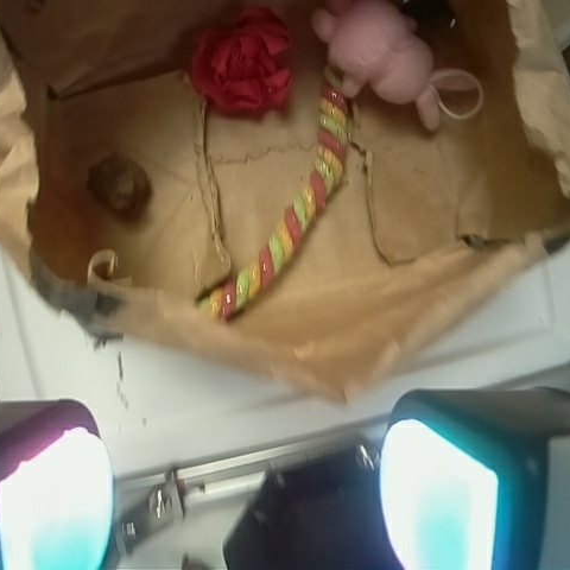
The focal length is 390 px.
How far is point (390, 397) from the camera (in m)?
0.267
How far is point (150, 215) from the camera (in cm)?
26.8
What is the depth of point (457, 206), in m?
0.262
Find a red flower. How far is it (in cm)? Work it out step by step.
Position in the image: (238, 71)
Edges: (192, 59), (277, 59)
Span in the image = 277 − 192 = 85 px
True span ≈ 5.2 cm
Distance = focal length × true span ÷ span in the image = 390 × 5.2 ÷ 85 = 23.9 cm
